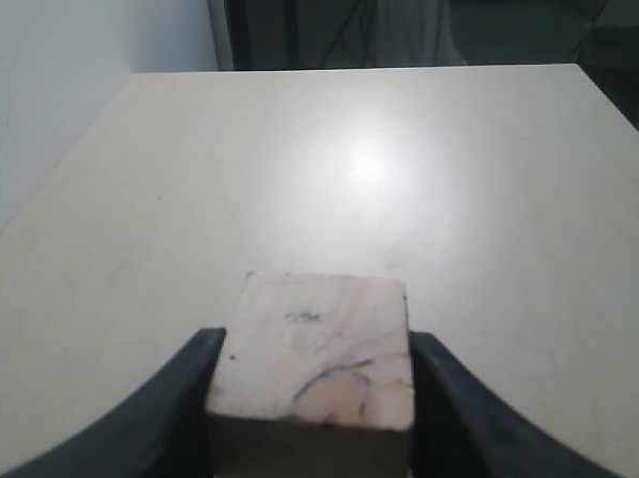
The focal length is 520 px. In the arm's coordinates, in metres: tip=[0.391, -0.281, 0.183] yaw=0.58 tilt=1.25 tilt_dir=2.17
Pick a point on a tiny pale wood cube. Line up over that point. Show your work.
Tiny pale wood cube: at (310, 402)
Going straight down, the gripper lands at: (321, 368)
Error right in the image ≈ -0.002 m
Error up in the image ≈ -0.017 m
Image right, in the arm's axes = (cos(yaw), sin(yaw)) = (cos(0.58), sin(0.58)) = (0.836, 0.548)
Image up, in the arm's axes = (-sin(yaw), cos(yaw)) = (-0.548, 0.836)
Move = error right × image right + error up × image up = -0.002 × (0.836, 0.548) + (-0.017) × (-0.548, 0.836) = (0.008, -0.015) m
Goal = tip + move = (0.391, -0.281) + (0.008, -0.015) = (0.399, -0.296) m
Distance to move = √(0.008² + (-0.015)²) = 0.017 m
Lined up already (within 0.02 m)? 0.017 < 0.02, so yes
